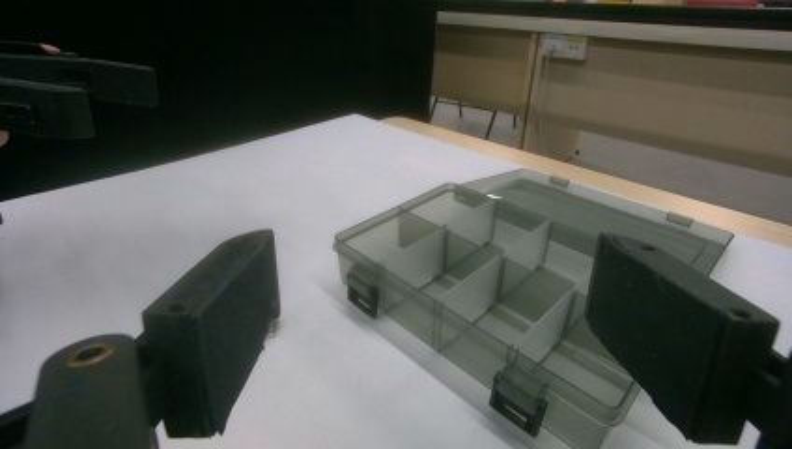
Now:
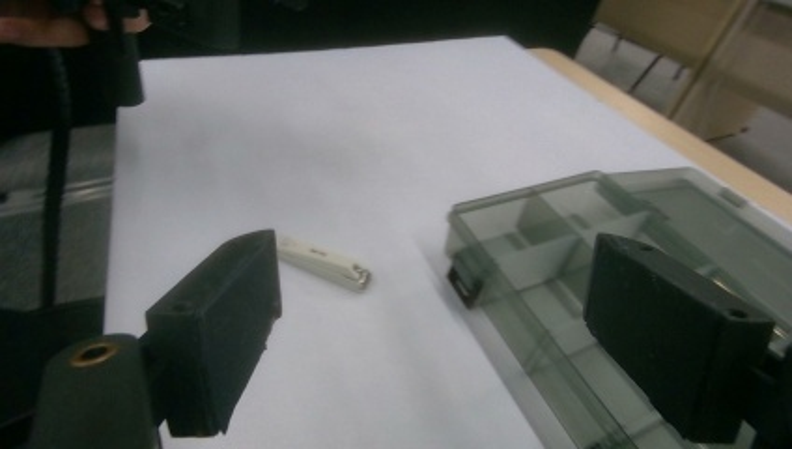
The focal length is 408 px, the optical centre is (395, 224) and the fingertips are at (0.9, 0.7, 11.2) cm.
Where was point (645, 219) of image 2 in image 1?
[494, 207]
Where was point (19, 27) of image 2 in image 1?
out of view
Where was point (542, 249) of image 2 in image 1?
[417, 246]
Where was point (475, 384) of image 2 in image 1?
[396, 375]
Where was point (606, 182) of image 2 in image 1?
[460, 191]
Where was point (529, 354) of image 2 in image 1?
[432, 332]
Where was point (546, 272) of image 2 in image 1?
[432, 269]
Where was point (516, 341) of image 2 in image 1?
[420, 328]
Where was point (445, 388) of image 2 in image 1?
[370, 387]
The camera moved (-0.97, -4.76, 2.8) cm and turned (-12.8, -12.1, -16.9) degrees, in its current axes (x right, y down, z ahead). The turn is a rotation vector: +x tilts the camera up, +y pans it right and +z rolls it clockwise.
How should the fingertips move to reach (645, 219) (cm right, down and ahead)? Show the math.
In image 1: (494, 207)
Lens distortion: small
With the camera's turn undone = (494, 207) rotated by (12.8, 12.1, 16.9) degrees = (610, 156)
Shift in y = 156 - 219 = -63 px
Pixels from centre = 156 - 224 = -68 px
Depth = (focal length * move down - pixels from centre * move ahead) / shift = (408 * (-4.76) - (-68) * 2.8) / (-63) = (-1942.08 - (-190.4)) / (-63) = -1751.68 / (-63) = 27.8 cm
Right of the camera ~ 17.2 cm
Down from the camera ~ -0.3 cm
Offset = (right, down, depth) - fingertips = (17.2, -0.3, 27.8) - (0.9, 0.7, 11.2) = (16.3, -1.0, 16.6) cm
Between the fingers? no
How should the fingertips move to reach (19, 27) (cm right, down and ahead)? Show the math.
In image 1: out of view, so can't triangulate
Estimated depth ~ 22.3 cm
Right of the camera ~ -20.7 cm
Down from the camera ~ -10.8 cm
Offset = (right, down, depth) - fingertips = (-20.7, -10.8, 22.3) - (0.9, 0.7, 11.2) = (-21.6, -11.5, 11.1) cm
Between the fingers? no
